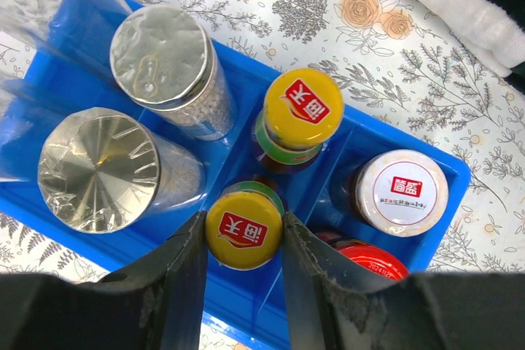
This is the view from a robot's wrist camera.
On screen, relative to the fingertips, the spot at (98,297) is lower.
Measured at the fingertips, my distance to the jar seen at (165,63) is 9.6 cm.
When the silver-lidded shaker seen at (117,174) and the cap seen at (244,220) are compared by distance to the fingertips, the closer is the cap.
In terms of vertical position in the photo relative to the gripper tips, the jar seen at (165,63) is further up.
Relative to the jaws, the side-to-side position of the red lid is 7.3 cm right.
